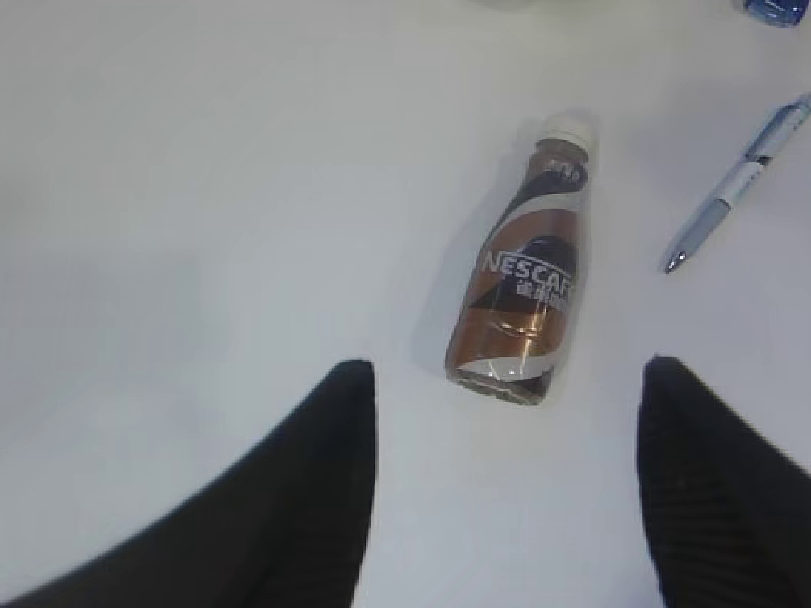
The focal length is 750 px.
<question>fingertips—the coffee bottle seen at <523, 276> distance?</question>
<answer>27.5 centimeters</answer>
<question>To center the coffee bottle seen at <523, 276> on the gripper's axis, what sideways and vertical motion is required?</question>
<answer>right by 1.2 centimeters, then down by 10.0 centimeters</answer>
